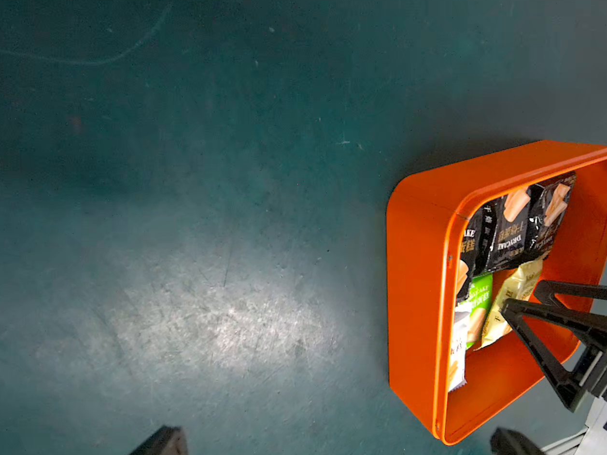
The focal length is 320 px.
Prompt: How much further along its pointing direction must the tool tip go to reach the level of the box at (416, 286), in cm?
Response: 11.0 centimeters

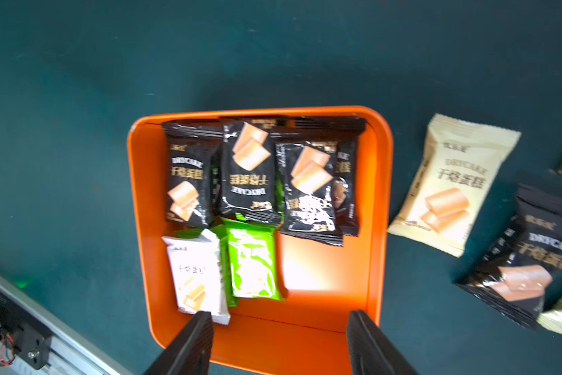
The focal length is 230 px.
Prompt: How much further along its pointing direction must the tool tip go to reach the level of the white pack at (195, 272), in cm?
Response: 9.4 centimeters

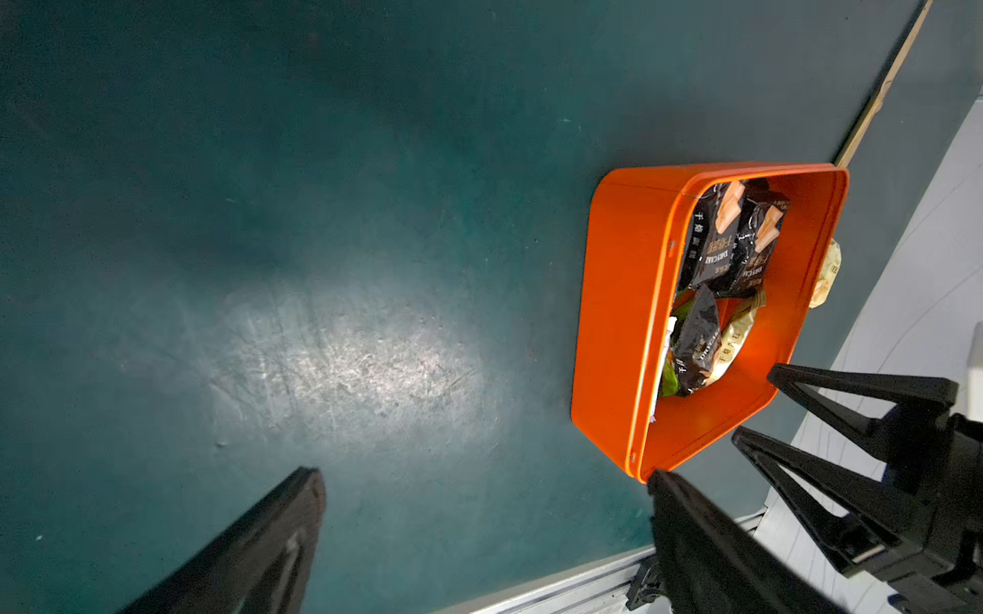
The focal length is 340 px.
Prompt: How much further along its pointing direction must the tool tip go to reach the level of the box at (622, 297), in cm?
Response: 11.0 centimeters

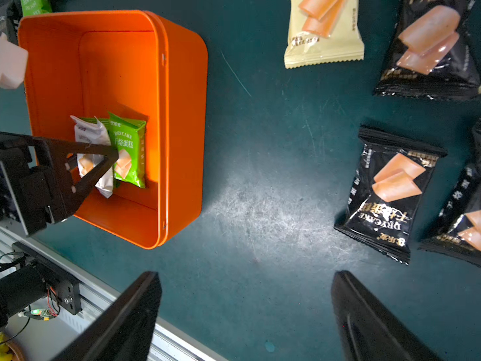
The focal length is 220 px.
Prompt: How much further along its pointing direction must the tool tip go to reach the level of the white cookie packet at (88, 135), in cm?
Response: 16.8 centimeters

